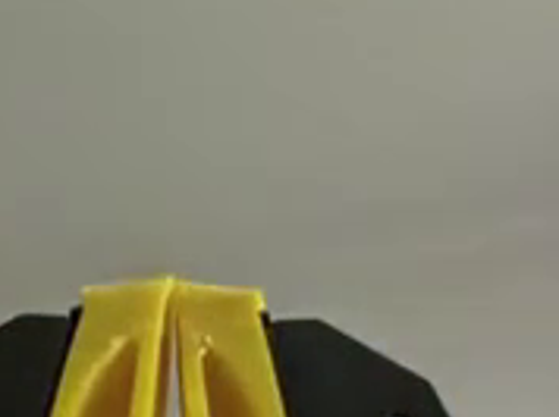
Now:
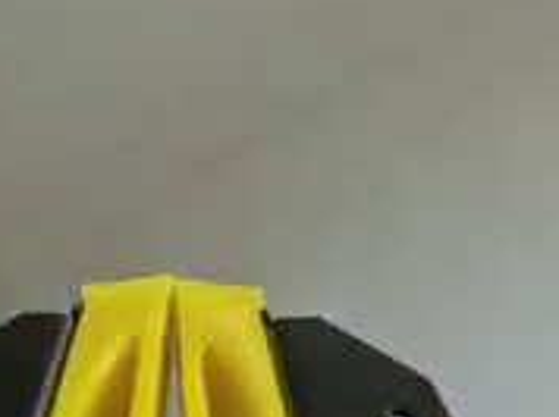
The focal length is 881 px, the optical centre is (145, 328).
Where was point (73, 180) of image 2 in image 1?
[48, 287]
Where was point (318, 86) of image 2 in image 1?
[307, 292]
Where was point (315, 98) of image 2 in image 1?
[299, 303]
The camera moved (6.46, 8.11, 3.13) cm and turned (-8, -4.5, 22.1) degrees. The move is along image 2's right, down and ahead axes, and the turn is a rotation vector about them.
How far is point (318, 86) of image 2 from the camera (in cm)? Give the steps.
Match in image 1: (307, 292)
Lens distortion: too large to triangulate
Depth ≈ 514.1 cm
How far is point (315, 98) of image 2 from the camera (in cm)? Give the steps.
Match in image 1: (299, 303)
Lens distortion: too large to triangulate
Depth ≈ 512.3 cm
